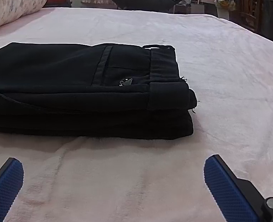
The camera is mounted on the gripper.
Query: Give the depth of pixel (76, 36) relative to the camera. (Unit: centimetres)
Result: approx. 60.8 cm
Query: Quick one: depth of pixel (42, 42)? (Unit: centimetres)
Result: approx. 55.0 cm
Query: What is the distance between pixel (214, 175) and the black pants at (72, 92), measured point to point? (Unit: centimetres)
Result: approx. 16.1 cm
Query: What is the distance between pixel (137, 174) and pixel (182, 38), measured point to point? (Unit: centimetres)
Result: approx. 59.2 cm
Query: Pixel (128, 205) is how far from pixel (42, 42)? (Unit: centimetres)
Result: approx. 53.1 cm
Query: Would you say the black pants at (72, 92) or pixel (214, 175) is farther from the camera?
Result: the black pants at (72, 92)
Query: Estimate depth: pixel (128, 205). (Unit: centimetres)
Result: approx. 16.7 cm
Query: Please tell me the depth of pixel (137, 174) as seen from the camera. (Unit: centimetres)
Result: approx. 19.7 cm
